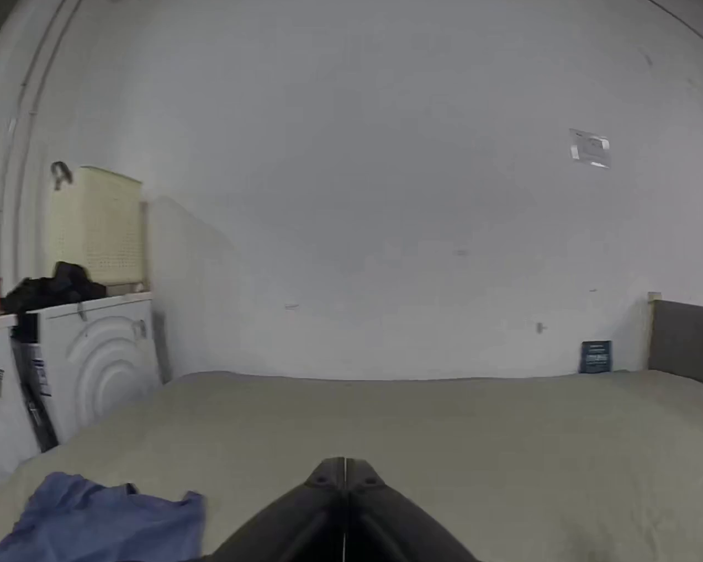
<question>Find the depth of pixel (274, 188).</question>
<answer>118.8 cm</answer>
<question>Camera distance of pixel (542, 267)?</question>
<answer>108.5 cm</answer>
<question>What's the range from the camera to pixel (549, 518)?</question>
<answer>32.0 cm</answer>
<question>I'd like the distance from the camera to pixel (464, 260).</question>
<answer>111.9 cm</answer>
<question>Check whether the distance from the camera to pixel (555, 136) exceeds 50 cm.</question>
<answer>yes</answer>
<question>what is distance between pixel (555, 136) and pixel (542, 267)</question>
<answer>57.6 cm</answer>
